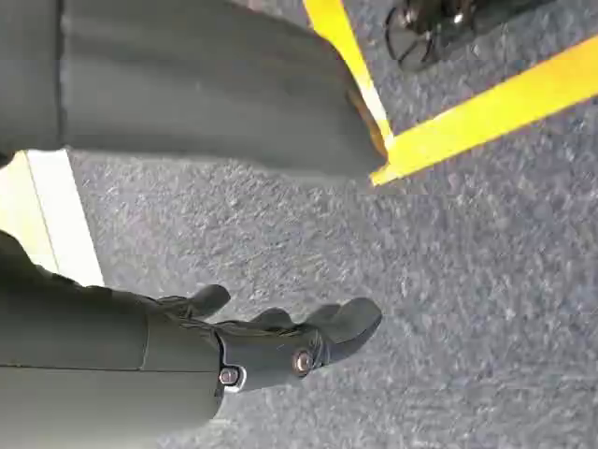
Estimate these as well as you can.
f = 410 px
(1) I'm checking: the spot at (110, 212) further than 100 inches from the camera? Yes or no?
Solution: No.
(2) I'm checking: the spot at (572, 199) further than 10 inches from the camera? Yes or no?
Solution: Yes.
(3) I'm checking: the spot at (555, 58) further than 10 inches from the camera? Yes or no?
Solution: Yes.
(4) I'm checking: the spot at (513, 255) further than 17 inches from the camera? Yes or no?
Solution: Yes.
(5) I'm checking: the spot at (243, 284) further than 87 inches from the camera? Yes or no?
Solution: No.
(6) I'm checking: the spot at (187, 267) further than 20 inches from the camera? Yes or no?
Solution: Yes.
(7) Need depth of the spot at (266, 267) from the camera. [inches] Number only.
Solution: 33.0
